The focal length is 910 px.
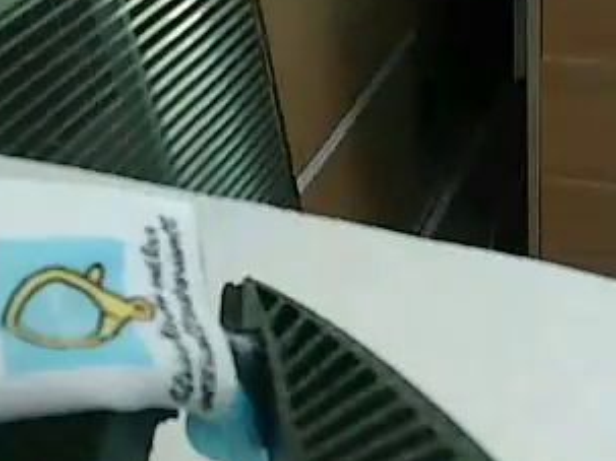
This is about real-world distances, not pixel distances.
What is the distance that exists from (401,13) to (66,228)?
1738 millimetres

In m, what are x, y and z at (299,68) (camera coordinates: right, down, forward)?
(-0.013, -0.258, 1.437)

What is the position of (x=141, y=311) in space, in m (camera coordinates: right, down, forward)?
(-0.021, 0.010, 0.117)

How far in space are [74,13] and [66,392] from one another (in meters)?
0.97

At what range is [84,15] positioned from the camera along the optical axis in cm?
102.8

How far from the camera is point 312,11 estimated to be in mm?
1446

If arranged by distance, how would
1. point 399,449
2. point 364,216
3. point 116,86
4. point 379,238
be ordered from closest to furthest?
point 399,449
point 379,238
point 116,86
point 364,216

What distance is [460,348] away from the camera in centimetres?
42.3

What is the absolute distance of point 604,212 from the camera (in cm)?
140.6

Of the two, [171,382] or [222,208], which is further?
[222,208]

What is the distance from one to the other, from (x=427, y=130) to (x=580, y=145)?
2.228 feet

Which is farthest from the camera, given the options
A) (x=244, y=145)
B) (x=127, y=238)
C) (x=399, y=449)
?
(x=244, y=145)

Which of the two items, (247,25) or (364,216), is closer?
(247,25)

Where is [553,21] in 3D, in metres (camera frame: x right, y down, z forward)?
(0.332, -0.284, 1.241)

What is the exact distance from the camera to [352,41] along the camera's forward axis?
1.60m

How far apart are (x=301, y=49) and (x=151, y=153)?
36.6 cm

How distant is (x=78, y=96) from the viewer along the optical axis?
1.05 meters

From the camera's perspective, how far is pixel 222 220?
20.69 inches

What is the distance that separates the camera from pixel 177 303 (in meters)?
0.12

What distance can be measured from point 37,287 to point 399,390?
1.81 inches

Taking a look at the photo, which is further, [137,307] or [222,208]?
[222,208]

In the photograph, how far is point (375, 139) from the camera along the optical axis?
69.17 inches

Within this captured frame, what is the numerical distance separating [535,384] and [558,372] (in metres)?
0.01
